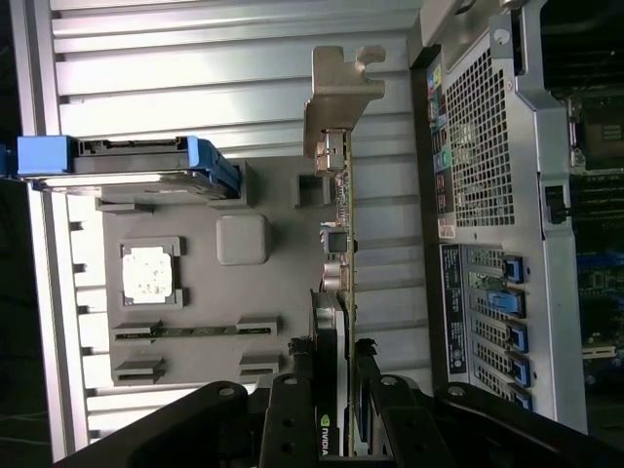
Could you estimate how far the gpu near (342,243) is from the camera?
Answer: about 15.6 cm
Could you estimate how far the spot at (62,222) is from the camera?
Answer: about 35.8 cm
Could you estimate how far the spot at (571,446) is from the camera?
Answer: about 7.8 cm
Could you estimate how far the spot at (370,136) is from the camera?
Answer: about 36.2 cm
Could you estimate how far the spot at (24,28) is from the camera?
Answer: about 36.0 cm
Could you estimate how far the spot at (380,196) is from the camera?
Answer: about 36.3 cm
